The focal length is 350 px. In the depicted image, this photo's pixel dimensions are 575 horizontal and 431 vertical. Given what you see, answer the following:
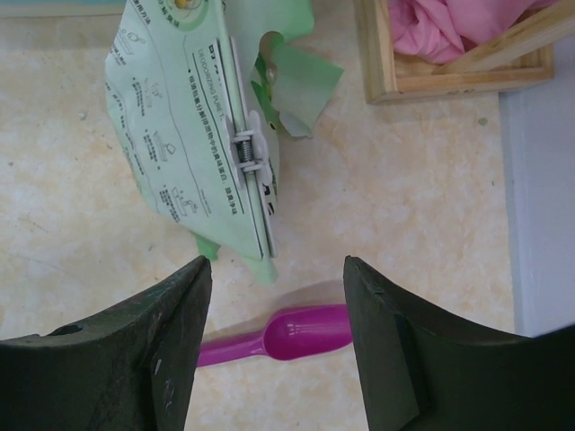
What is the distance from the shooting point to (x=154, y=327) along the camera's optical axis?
3.39 inches

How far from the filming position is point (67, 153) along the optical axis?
1.263ft

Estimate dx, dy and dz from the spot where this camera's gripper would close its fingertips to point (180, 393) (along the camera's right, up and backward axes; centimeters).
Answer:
(-2.9, -3.4, 4.2)

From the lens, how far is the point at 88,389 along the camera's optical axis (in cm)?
5.7

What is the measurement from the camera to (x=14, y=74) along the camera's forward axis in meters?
0.370

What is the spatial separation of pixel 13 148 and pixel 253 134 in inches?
12.50

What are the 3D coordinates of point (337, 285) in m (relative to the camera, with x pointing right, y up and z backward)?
(0.065, -0.088, -0.459)

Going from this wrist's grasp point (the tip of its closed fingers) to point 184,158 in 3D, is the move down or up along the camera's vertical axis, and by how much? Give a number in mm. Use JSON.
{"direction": "up", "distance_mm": 67}

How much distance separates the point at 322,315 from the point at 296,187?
15.8 centimetres

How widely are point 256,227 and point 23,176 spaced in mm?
306

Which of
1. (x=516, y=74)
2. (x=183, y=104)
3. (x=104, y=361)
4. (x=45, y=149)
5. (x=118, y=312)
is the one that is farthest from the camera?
(x=516, y=74)

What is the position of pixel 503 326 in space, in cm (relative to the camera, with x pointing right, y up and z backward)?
(32.0, -16.0, -51.6)

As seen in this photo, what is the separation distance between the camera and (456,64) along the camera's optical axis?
41.1cm

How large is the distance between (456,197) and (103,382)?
50.5 centimetres

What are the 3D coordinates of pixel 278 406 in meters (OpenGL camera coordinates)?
(-0.012, -0.243, -0.453)

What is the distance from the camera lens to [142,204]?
40.4 centimetres

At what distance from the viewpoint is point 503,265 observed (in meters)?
0.509

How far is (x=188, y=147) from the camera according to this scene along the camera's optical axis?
270 millimetres

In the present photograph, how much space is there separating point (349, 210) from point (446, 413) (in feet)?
1.298

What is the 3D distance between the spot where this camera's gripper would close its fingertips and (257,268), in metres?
0.110

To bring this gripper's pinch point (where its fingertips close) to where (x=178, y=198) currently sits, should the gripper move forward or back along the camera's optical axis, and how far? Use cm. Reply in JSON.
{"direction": "forward", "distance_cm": 13.5}

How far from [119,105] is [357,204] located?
0.961 feet

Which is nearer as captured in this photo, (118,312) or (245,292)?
(118,312)

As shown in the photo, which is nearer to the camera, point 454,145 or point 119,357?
point 119,357

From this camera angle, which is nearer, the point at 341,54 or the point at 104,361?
the point at 104,361

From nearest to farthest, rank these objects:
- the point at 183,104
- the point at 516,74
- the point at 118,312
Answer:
the point at 118,312 < the point at 183,104 < the point at 516,74

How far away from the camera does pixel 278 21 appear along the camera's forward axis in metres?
0.256
